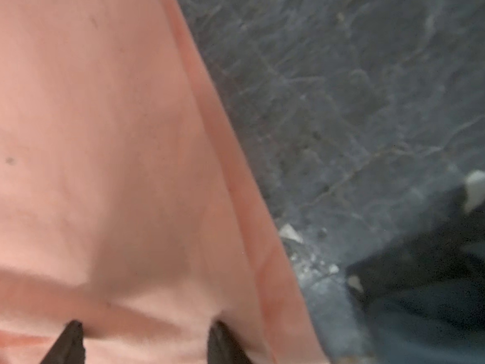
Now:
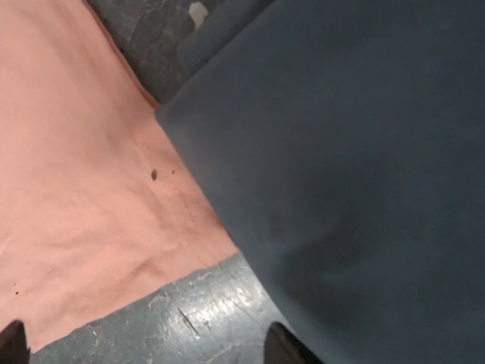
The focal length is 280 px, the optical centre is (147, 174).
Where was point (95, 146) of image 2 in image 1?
[220, 297]
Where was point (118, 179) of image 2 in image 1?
hidden
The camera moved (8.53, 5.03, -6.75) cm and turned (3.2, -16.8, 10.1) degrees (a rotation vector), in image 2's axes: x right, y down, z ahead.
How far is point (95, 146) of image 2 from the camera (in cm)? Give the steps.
In image 1: (220, 297)
Lens distortion: small, but non-square pixels can throw off triangulation
Estimated depth ≈ 14.8 cm
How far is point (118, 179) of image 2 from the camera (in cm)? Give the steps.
In image 1: hidden, so can't triangulate
Estimated depth ≈ 14.7 cm
